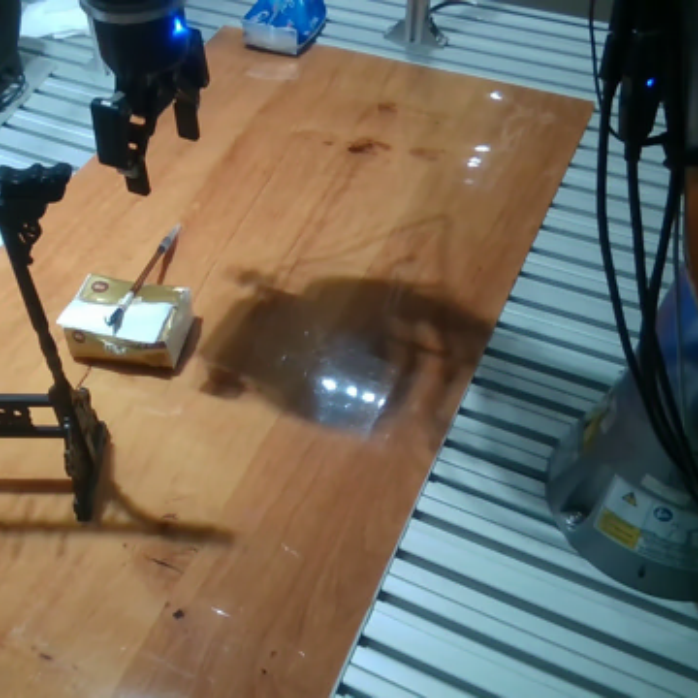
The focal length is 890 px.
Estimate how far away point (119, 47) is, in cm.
71.1
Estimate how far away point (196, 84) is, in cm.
82.9
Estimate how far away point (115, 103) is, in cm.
71.9
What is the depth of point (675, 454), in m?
0.67
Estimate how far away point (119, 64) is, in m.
0.72
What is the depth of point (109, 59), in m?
0.72
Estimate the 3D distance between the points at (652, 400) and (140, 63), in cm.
47.9
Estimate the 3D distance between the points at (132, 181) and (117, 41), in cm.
12.4
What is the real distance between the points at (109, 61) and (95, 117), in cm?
4.6
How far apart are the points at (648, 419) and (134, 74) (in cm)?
48.8
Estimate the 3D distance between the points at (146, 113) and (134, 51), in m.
0.06
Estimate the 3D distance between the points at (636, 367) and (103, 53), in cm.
49.4
